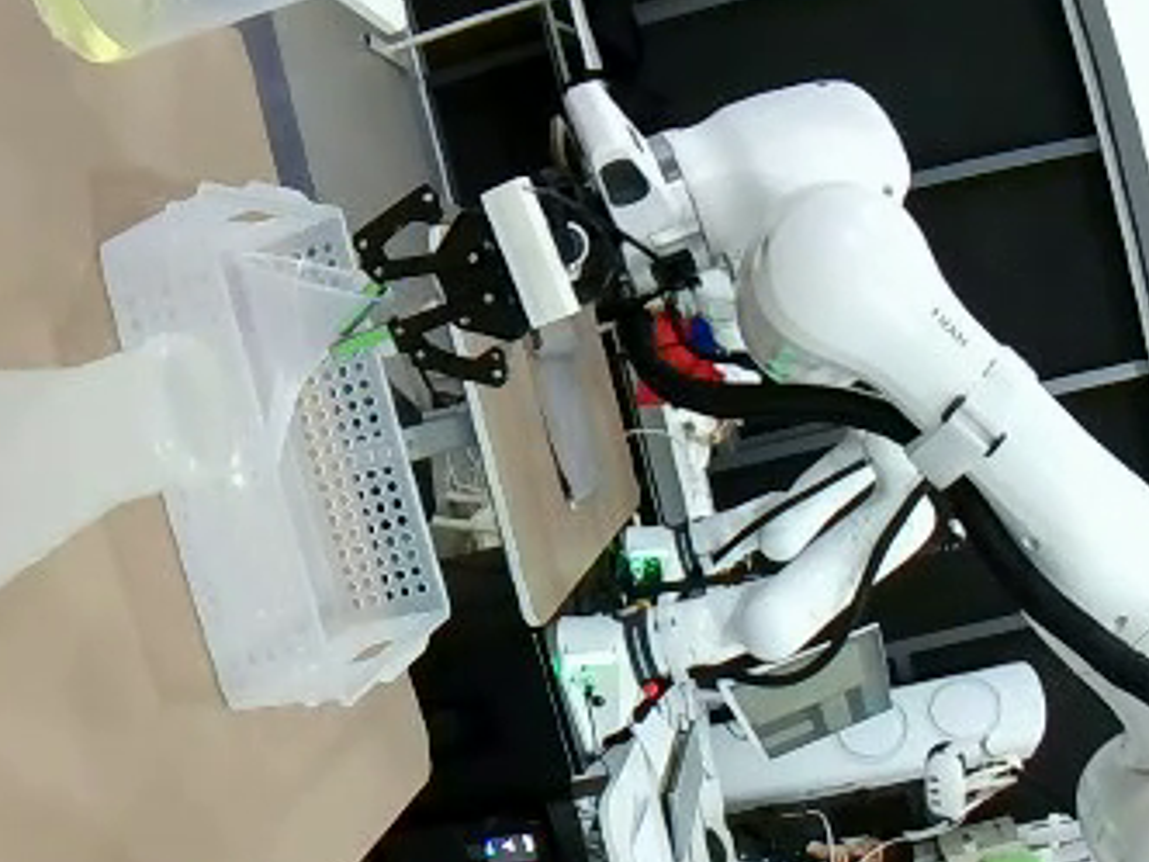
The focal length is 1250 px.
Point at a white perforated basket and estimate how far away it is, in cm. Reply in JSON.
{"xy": [309, 562], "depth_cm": 81.5}
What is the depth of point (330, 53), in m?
3.900
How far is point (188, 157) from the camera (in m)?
0.755
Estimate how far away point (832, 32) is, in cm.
455.8
